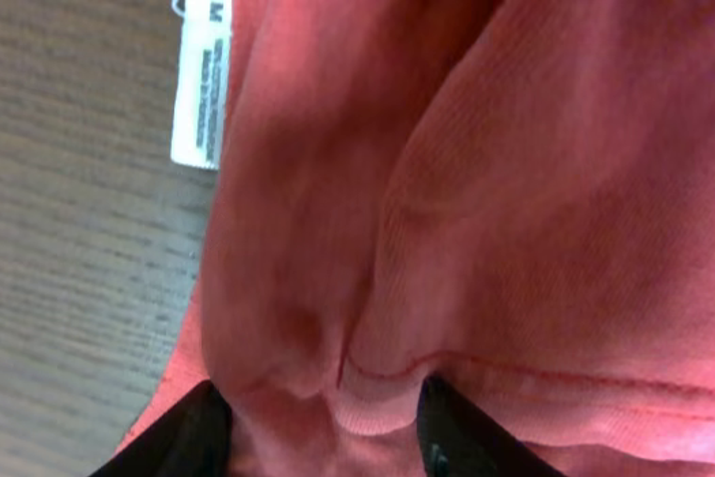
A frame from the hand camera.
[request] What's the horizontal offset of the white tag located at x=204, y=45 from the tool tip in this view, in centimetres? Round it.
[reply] 2cm to the left
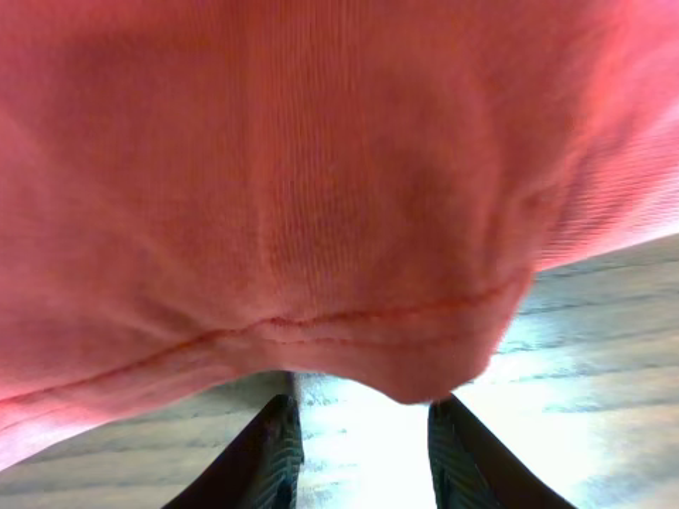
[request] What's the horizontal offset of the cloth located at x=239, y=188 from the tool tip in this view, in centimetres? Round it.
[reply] 2cm to the left
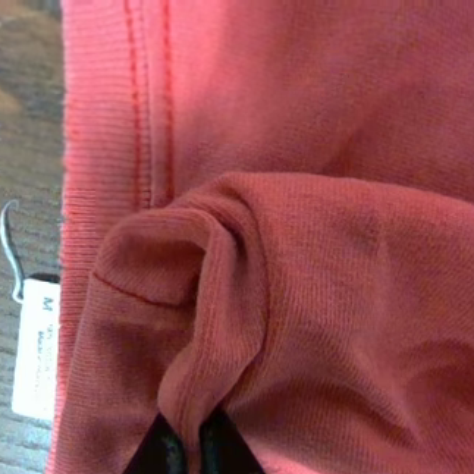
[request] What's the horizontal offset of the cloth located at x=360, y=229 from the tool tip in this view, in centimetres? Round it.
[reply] 3cm to the right
